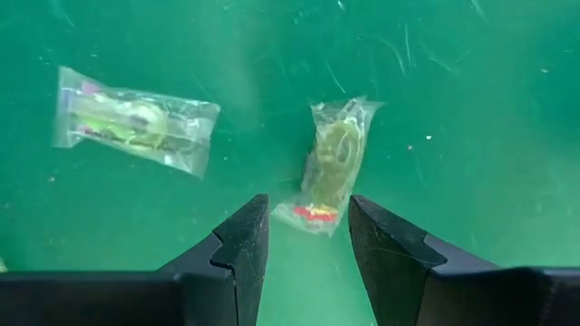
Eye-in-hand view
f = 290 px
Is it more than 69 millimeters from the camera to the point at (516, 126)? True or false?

True

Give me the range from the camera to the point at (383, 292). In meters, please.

0.079 meters

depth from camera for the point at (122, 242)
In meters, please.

0.168 meters

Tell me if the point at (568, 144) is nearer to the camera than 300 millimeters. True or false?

True

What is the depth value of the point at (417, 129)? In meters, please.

0.152 meters

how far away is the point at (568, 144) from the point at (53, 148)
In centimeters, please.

27.3 centimeters

